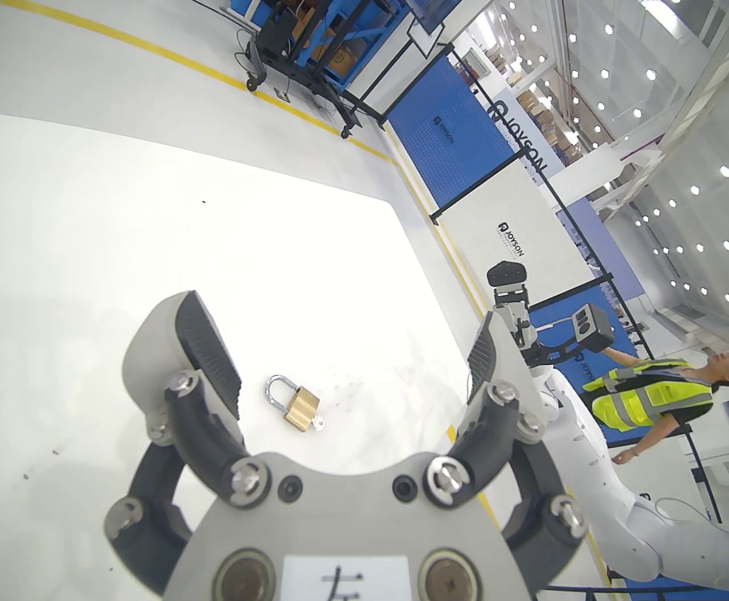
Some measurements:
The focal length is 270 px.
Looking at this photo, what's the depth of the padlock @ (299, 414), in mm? ~343 millimeters
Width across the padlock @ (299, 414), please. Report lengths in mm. ~45 millimeters
